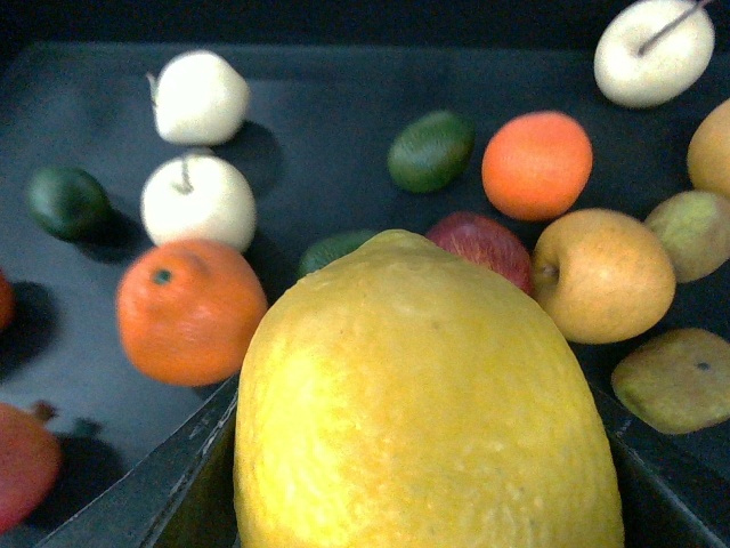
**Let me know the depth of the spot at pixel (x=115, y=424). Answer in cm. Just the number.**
31.3

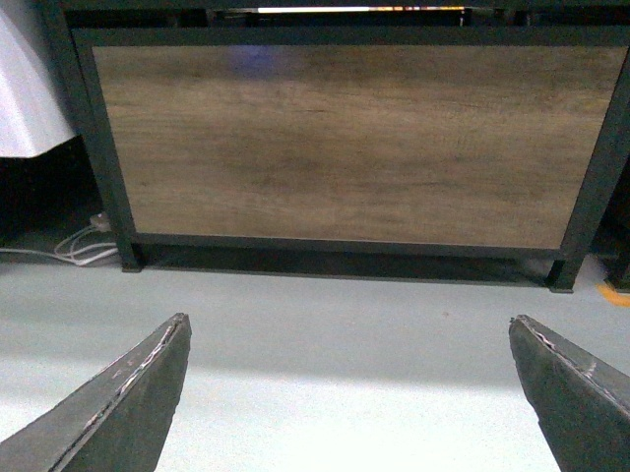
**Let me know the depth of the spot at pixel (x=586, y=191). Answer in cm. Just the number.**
78.5

